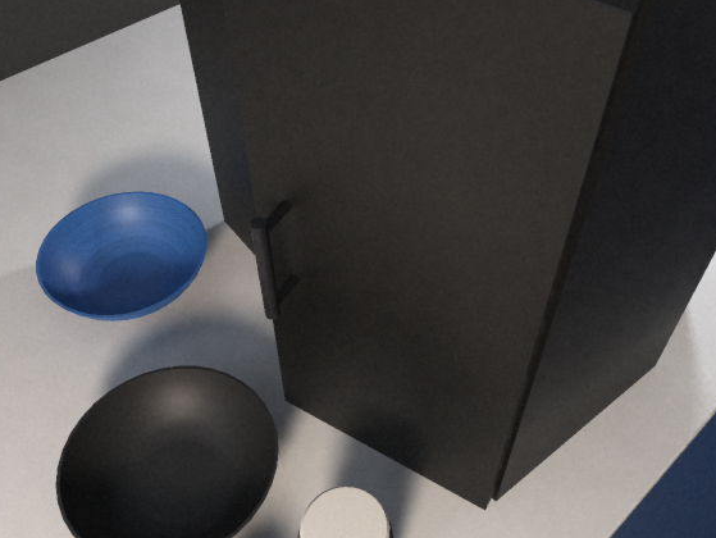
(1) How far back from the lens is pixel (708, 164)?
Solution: about 48.9 centimeters
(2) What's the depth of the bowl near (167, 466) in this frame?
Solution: about 73.1 centimeters
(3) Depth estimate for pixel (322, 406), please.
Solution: about 73.5 centimeters
